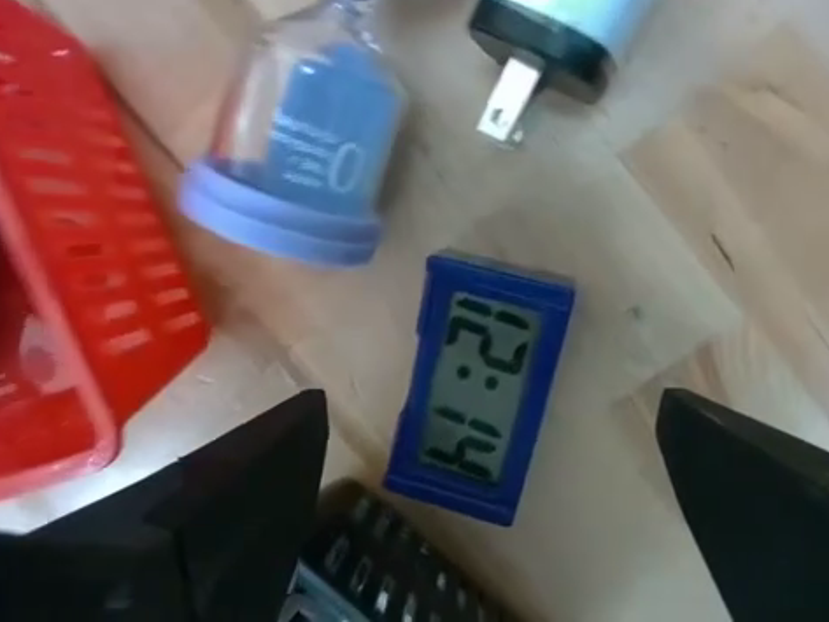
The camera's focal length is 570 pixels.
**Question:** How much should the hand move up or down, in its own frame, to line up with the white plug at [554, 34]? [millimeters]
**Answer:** up 67 mm

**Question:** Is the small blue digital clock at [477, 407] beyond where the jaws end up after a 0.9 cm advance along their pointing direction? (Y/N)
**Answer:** Y

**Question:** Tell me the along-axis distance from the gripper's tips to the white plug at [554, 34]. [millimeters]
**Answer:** 15 mm

